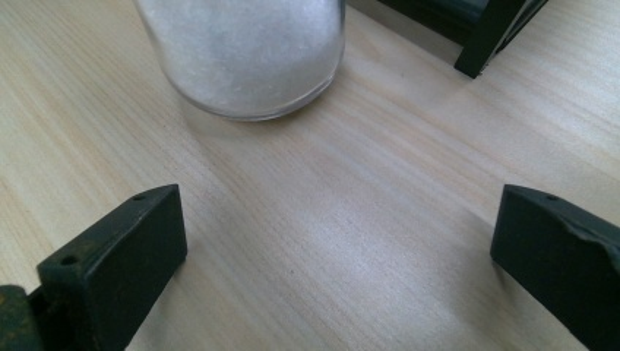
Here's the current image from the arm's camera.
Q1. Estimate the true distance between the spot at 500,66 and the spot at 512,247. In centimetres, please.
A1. 12.0 centimetres

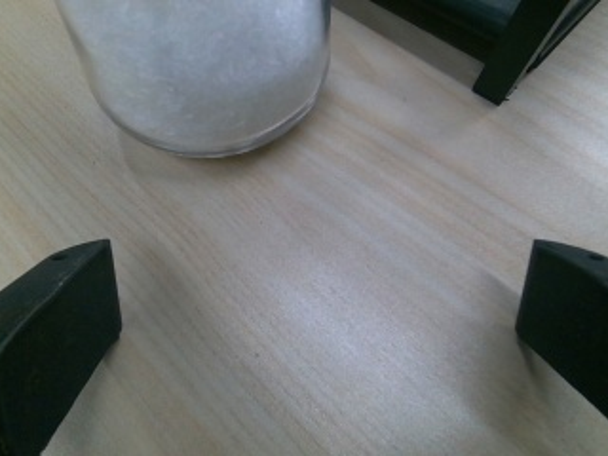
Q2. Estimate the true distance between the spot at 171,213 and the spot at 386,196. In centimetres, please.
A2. 7.6 centimetres

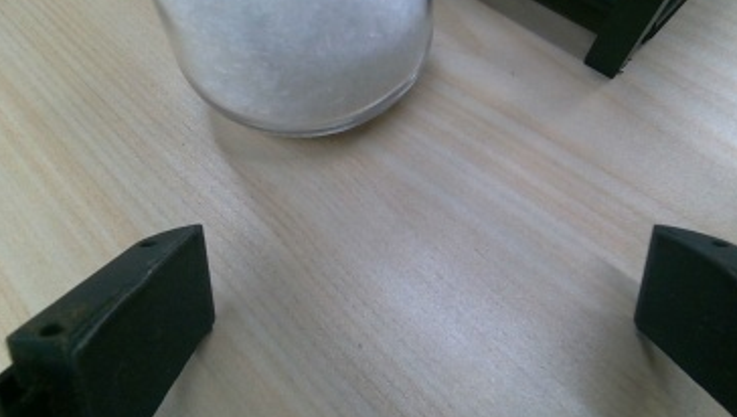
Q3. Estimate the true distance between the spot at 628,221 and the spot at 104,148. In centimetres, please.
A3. 17.8 centimetres

